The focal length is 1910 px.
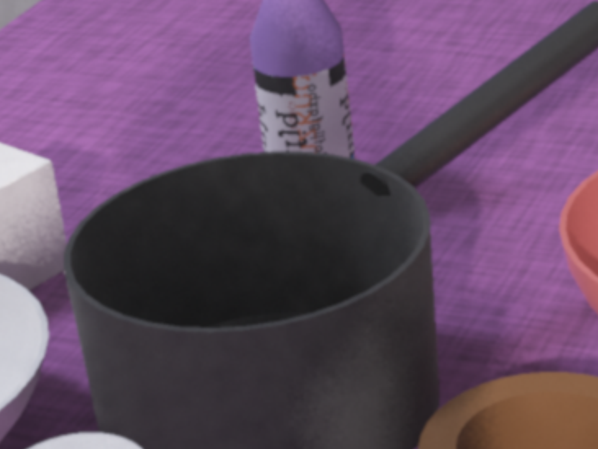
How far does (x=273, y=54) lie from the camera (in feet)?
3.441

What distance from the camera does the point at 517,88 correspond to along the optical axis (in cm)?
96.1

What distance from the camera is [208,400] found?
0.826m

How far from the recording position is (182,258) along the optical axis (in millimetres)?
966

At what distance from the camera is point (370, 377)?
839 millimetres

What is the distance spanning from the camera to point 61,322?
1015 mm

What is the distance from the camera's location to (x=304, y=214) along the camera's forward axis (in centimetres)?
96.3

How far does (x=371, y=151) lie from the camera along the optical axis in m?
1.157

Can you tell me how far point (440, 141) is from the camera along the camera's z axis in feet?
3.075

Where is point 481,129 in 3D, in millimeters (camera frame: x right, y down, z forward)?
(91, -47, 950)

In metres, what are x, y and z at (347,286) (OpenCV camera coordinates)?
(0.025, 0.032, 0.972)

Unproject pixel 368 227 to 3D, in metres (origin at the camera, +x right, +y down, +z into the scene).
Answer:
(0.034, 0.002, 0.945)
